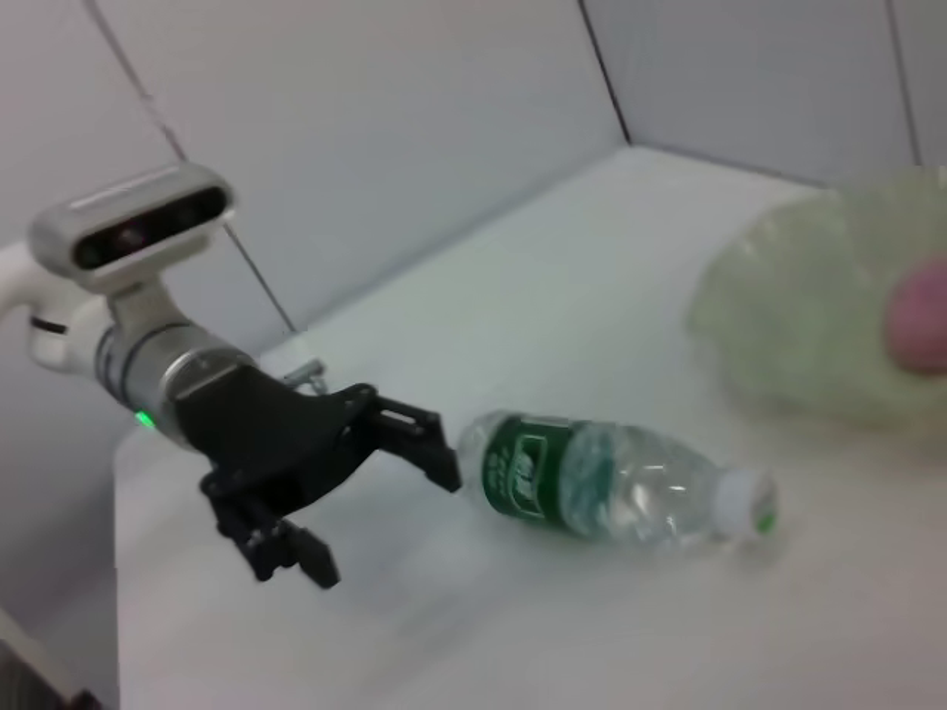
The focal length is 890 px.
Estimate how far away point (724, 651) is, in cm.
39.1
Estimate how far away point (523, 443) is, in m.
0.473
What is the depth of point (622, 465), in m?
0.441
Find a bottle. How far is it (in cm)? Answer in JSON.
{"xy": [605, 479], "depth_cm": 44.3}
